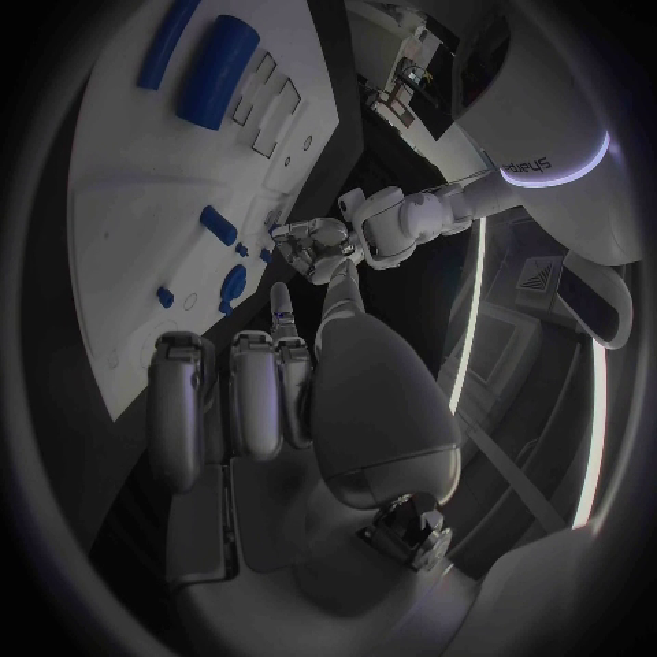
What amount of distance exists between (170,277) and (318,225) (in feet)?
0.749

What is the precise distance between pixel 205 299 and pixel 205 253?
0.281ft

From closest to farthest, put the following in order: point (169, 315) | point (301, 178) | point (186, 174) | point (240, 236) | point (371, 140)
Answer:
point (186, 174), point (169, 315), point (240, 236), point (301, 178), point (371, 140)

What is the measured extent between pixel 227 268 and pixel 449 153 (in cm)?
368.2

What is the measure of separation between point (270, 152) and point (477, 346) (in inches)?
107.17

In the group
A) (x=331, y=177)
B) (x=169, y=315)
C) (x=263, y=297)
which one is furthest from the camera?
(x=263, y=297)

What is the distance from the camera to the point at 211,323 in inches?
12.09

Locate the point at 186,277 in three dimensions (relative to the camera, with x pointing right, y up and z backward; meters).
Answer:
(-0.150, 0.044, -0.166)

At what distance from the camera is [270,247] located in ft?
1.247

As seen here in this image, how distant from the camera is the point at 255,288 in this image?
447 mm

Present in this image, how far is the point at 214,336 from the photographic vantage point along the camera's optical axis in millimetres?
357

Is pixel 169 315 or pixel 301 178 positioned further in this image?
pixel 301 178

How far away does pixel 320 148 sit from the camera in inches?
11.35

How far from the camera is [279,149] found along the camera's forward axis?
196mm

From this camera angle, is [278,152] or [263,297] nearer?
[278,152]

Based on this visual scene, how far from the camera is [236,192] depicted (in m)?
0.175

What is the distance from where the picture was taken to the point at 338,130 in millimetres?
308

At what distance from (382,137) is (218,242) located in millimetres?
1833

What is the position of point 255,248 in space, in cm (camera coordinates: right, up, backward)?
(-12.8, 11.9, -31.9)

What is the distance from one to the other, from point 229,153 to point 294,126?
0.109 m

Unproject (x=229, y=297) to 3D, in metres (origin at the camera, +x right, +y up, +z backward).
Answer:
(-0.163, 0.042, -0.291)

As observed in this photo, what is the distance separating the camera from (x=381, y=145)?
128.7 centimetres

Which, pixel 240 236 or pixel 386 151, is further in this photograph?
pixel 386 151
